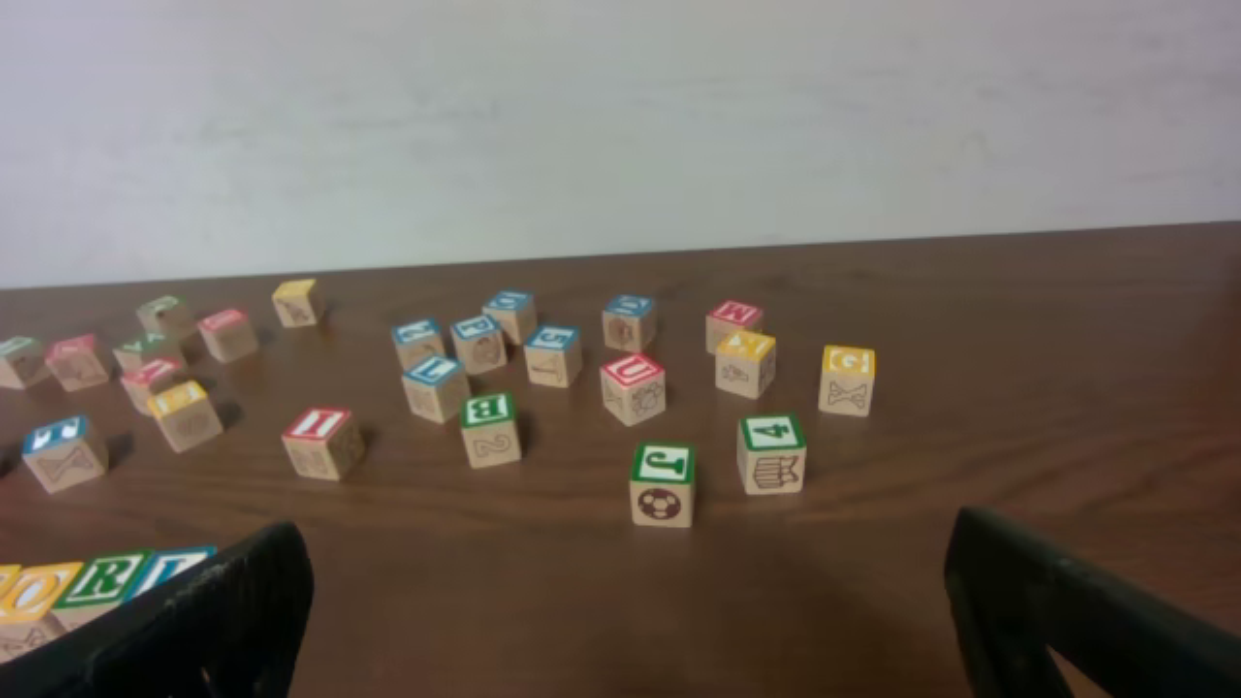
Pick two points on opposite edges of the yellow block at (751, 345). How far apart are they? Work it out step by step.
True span ~ 3.1 cm
Edges: (723, 341), (771, 349)
Span in pixels = sqrt((771 - 723)**2 + (349 - 341)**2) = 49 px
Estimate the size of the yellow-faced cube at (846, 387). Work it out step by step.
True span ~ 4.2 cm
Edges: (844, 414), (851, 347)
Span in pixels = sqrt((851 - 844)**2 + (414 - 347)**2) = 67 px
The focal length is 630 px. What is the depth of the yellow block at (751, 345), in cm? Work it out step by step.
Depth = focal length * true span / span in pixels = 630 * 3.1 / 49 = 39.9 cm
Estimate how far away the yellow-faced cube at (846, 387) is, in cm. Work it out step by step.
Depth = focal length * true span / span in pixels = 630 * 4.2 / 67 = 39.5 cm
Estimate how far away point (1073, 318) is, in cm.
46.3
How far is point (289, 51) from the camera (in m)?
0.55
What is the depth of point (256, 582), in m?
0.08
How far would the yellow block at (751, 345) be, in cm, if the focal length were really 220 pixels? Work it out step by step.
Depth = focal length * true span / span in pixels = 220 * 3.1 / 49 = 13.9 cm
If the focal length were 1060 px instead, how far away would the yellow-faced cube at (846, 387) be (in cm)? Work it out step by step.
Depth = focal length * true span / span in pixels = 1060 * 4.2 / 67 = 66.4 cm
